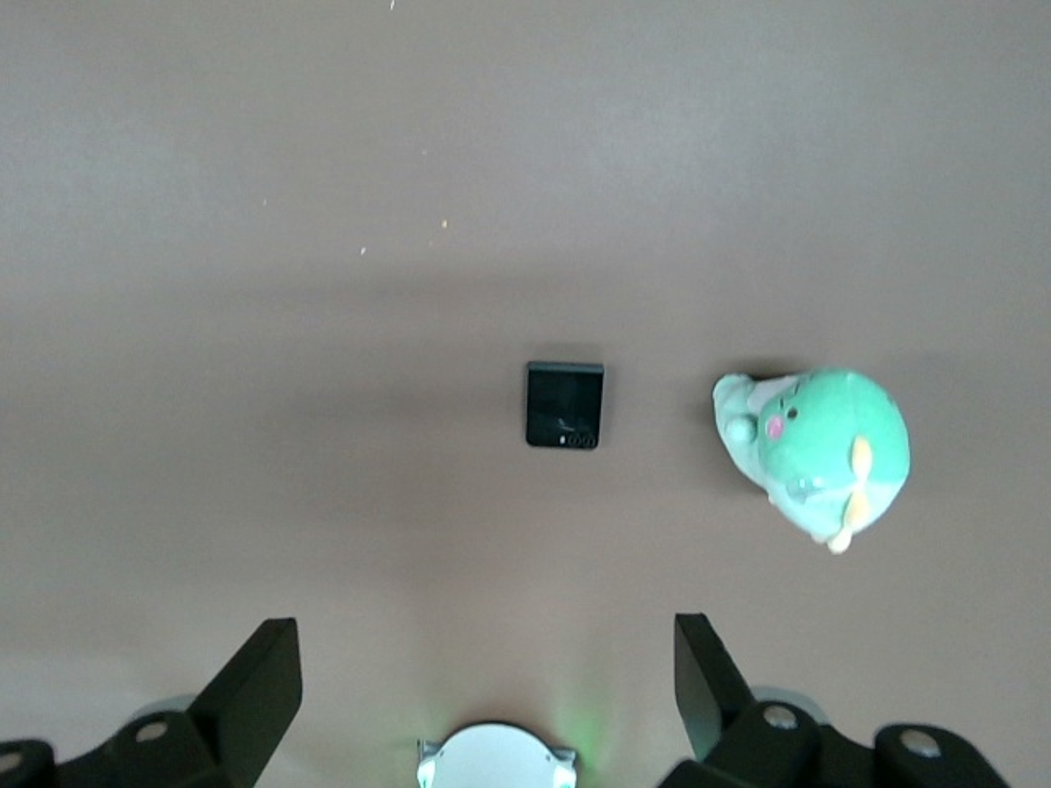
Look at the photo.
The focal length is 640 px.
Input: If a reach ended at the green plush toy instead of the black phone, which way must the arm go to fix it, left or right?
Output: left
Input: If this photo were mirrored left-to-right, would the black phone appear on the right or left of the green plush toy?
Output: right
